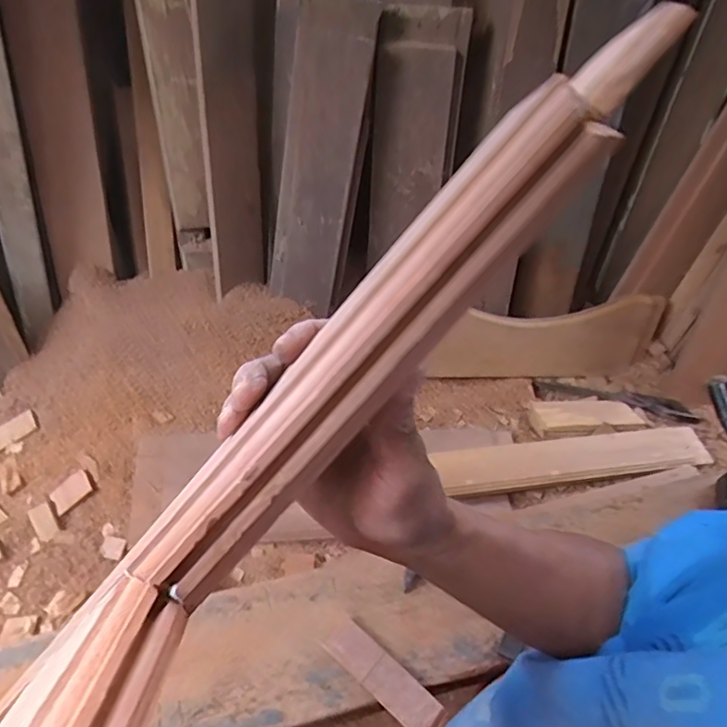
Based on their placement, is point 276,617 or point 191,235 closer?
point 276,617

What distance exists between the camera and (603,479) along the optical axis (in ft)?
3.69

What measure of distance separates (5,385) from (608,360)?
1378 mm

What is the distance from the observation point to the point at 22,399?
112.6cm

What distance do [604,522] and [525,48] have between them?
74.7 cm

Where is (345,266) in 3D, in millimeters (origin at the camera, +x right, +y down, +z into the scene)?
(-34, -186, 1079)

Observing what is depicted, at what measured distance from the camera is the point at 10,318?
43.72 inches

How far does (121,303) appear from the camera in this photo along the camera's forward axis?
1148 mm

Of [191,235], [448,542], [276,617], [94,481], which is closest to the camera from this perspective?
[448,542]

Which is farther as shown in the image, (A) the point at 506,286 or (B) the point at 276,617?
(A) the point at 506,286

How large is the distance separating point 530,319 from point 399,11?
704 mm

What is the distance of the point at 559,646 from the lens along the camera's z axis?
38.0 centimetres

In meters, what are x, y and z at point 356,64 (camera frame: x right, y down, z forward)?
(-0.011, -0.465, 0.879)

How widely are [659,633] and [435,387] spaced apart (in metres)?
0.92

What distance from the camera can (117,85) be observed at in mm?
1046

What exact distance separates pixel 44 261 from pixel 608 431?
1.20 metres

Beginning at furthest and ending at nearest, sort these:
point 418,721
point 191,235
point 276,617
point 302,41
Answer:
1. point 191,235
2. point 302,41
3. point 276,617
4. point 418,721

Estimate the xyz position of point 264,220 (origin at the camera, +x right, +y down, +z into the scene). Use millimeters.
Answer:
(-195, -280, 1108)

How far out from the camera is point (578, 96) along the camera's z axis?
0.22 metres

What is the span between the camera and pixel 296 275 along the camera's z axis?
3.612 feet

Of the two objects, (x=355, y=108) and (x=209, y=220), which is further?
(x=209, y=220)

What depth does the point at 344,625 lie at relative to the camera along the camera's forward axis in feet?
2.40

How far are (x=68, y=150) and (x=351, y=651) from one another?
965 millimetres
